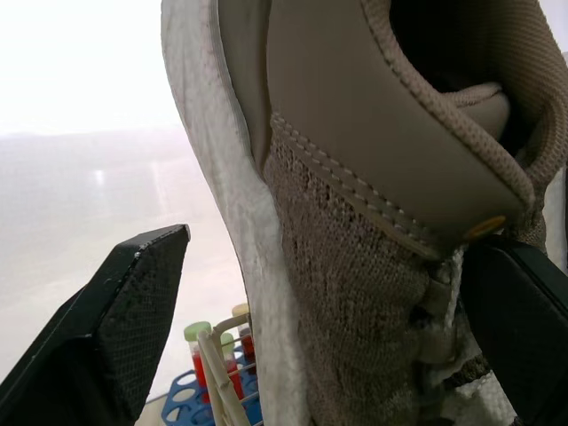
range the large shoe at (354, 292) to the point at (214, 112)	7.0cm.
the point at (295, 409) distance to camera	9.4cm.
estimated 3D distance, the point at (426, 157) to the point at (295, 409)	7.4cm.
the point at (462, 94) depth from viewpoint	7.1cm.
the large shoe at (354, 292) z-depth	7.1cm.
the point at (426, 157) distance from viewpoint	6.2cm.
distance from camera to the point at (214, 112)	10.8cm.
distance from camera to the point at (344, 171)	6.9cm.
